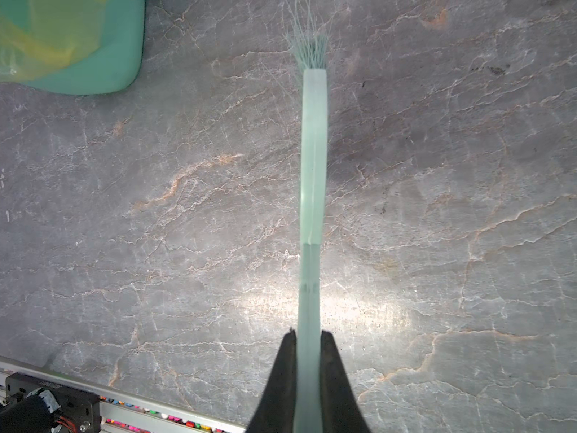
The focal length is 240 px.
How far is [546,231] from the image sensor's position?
0.605 ft

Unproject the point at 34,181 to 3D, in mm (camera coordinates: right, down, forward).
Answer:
(-387, -50, 400)

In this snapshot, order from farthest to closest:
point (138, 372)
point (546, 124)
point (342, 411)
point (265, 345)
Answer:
point (138, 372) → point (265, 345) → point (546, 124) → point (342, 411)

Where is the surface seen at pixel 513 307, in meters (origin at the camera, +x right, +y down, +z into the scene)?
(0.194, 0.073, 0.197)

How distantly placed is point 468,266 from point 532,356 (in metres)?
0.086

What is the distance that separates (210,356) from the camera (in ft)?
1.019

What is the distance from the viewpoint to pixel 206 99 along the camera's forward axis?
28.4 cm

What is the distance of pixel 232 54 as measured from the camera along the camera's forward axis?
0.269m

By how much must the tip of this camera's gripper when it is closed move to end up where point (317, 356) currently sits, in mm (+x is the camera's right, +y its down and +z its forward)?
(4, -5, -15)

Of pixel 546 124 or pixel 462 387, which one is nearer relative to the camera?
pixel 546 124

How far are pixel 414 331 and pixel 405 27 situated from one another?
264 millimetres

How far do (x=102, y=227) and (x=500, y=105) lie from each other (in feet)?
1.561

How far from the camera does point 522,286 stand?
0.634 ft

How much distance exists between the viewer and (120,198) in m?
0.342

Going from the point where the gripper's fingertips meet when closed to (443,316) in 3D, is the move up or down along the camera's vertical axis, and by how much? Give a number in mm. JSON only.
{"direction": "down", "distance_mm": 39}

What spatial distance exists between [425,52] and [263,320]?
0.299 m

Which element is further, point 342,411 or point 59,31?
point 59,31

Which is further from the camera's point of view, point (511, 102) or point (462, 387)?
point (462, 387)

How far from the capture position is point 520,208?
0.189 meters

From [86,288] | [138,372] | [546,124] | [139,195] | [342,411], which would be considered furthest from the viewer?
[86,288]

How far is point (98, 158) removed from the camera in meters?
0.350

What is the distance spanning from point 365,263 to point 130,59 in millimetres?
343

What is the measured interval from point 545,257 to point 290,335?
0.233 meters

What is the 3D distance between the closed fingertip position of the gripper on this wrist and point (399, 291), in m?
0.168

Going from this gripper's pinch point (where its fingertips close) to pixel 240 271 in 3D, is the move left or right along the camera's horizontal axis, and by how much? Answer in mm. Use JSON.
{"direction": "left", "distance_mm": 60}

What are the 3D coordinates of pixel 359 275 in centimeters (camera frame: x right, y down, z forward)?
(7.2, 5.5, 24.0)

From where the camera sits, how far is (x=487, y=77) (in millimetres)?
190
